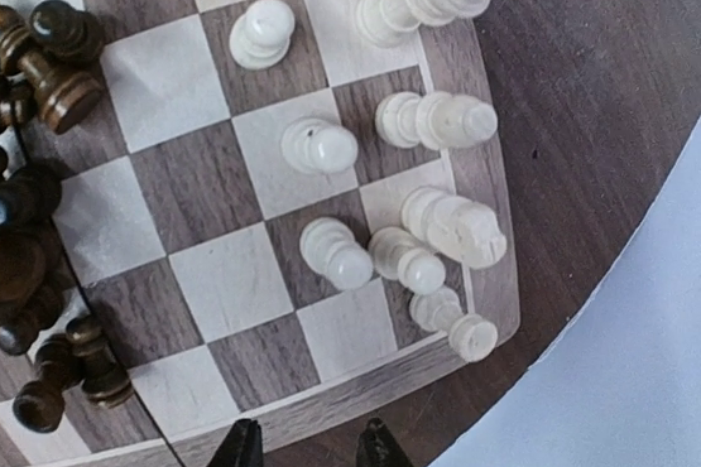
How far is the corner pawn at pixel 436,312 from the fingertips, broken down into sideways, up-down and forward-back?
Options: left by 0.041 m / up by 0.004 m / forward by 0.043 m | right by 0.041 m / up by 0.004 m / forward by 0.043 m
right by 0.041 m / up by 0.004 m / forward by 0.043 m
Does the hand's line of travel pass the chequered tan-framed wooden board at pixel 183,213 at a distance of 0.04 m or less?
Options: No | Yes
No
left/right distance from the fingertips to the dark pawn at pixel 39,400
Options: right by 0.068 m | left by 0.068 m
left by 0.068 m
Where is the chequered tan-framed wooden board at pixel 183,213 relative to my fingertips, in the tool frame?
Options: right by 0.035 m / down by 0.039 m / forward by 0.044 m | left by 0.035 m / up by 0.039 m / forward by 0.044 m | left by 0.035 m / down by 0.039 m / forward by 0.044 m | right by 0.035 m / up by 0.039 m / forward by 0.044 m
left by 0.035 m / up by 0.039 m / forward by 0.044 m
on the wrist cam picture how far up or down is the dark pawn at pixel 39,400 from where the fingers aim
up by 0.007 m
